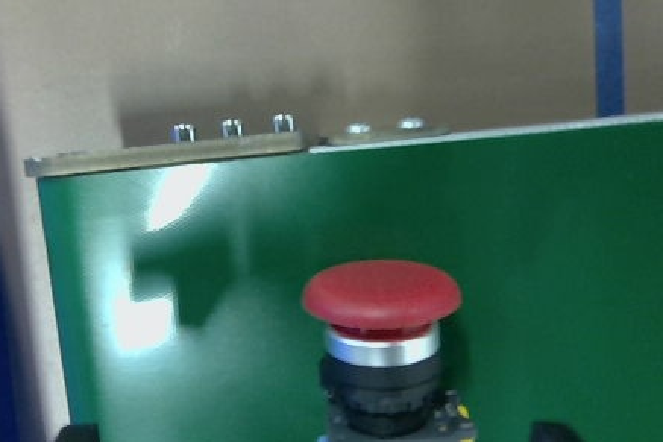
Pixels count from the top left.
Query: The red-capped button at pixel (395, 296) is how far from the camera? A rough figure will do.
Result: Roughly 7in.
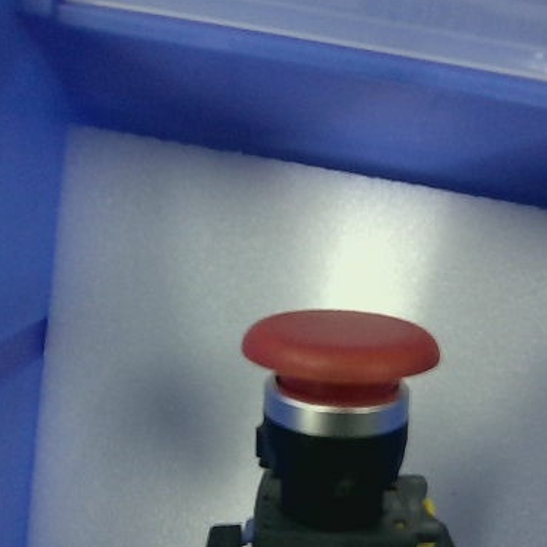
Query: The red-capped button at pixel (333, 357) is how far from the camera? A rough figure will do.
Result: Roughly 5in.
